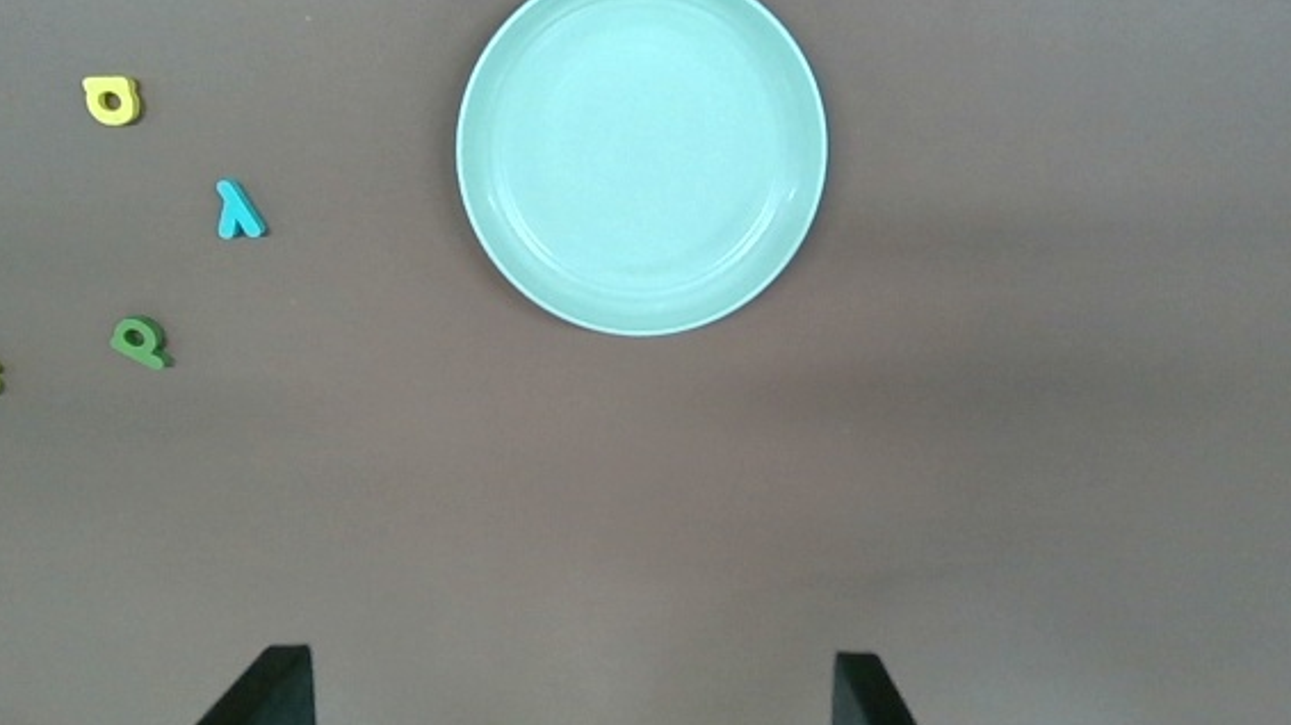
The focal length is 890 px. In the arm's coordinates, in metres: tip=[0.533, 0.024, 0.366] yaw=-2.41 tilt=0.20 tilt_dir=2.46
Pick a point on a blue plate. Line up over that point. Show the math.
Blue plate: at (642, 131)
Spot straight below the gripper: (593, 257)
Offset right in the image ≈ 0.029 m
Offset up in the image ≈ 0.071 m
Image right, in the arm's axes = (cos(yaw), sin(yaw)) = (cos(-2.41), sin(-2.41)) = (-0.744, -0.668)
Image up, in the arm's axes = (-sin(yaw), cos(yaw)) = (0.668, -0.744)
Move = offset right × image right + offset up × image up = 0.029 × (-0.744, -0.668) + 0.071 × (0.668, -0.744) = (0.026, -0.072) m
Target = tip + move = (0.533, 0.024) + (0.026, -0.072) = (0.559, -0.048) m
Length of the move = √(0.026² + (-0.072)²) = 0.077 m
Lined up already (within 0.02 m)? 0.077 ≥ 0.02, so no
